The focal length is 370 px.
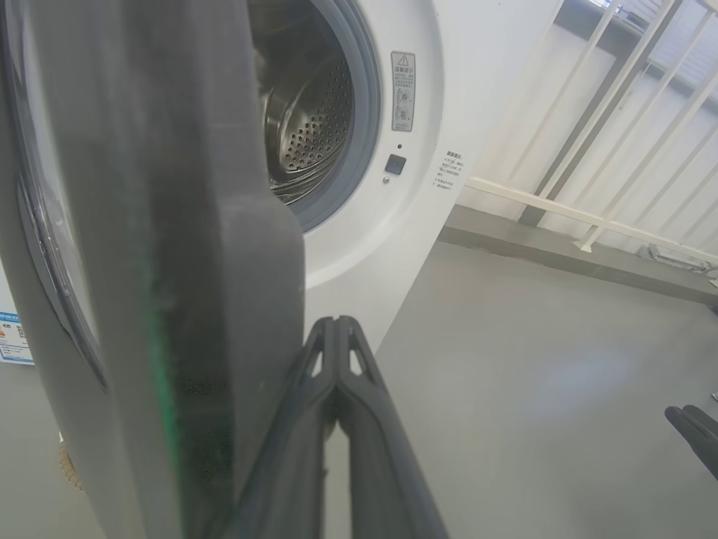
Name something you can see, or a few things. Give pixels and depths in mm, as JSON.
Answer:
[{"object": "white railing", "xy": [615, 224], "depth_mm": 1497}]

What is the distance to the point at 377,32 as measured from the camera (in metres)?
0.35

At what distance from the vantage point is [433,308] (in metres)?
1.04

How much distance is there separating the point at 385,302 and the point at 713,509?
2.890 ft

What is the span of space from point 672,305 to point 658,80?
0.94m

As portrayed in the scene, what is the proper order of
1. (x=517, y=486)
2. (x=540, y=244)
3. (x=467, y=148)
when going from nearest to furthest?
(x=467, y=148), (x=517, y=486), (x=540, y=244)

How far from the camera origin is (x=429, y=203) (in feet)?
1.53

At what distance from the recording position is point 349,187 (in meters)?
0.45

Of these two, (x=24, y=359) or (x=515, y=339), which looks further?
(x=515, y=339)

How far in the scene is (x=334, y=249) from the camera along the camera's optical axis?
0.50 meters

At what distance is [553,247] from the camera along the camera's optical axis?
155.3cm

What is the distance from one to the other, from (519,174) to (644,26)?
592 millimetres

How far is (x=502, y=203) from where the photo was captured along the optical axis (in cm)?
162.3

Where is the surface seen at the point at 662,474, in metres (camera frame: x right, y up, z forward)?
(0.660, -0.447, 0.809)

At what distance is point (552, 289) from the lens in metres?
1.38

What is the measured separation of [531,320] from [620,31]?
99.6 centimetres

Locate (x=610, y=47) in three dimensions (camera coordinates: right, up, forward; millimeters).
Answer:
(841, 742, 1215)

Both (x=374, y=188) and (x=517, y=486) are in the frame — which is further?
(x=517, y=486)
